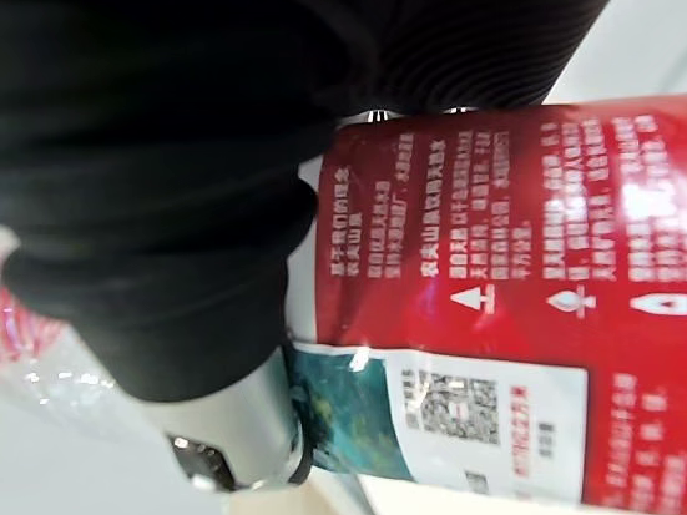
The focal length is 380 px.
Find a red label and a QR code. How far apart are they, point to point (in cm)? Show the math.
Red label: at (564, 236), depth ≈ 5.6 cm
QR code: at (450, 405), depth ≈ 6.1 cm
Difference across the image ≈ 3.2 cm
Depth difference = 6.1 - 5.6 = 0.5 cm
Distance = √(difference across the image² + depth difference²) = √(3.2² + 0.5²) = 3.2 cm
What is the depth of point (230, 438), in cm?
6.7
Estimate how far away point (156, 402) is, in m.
0.061
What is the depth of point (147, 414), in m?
0.064
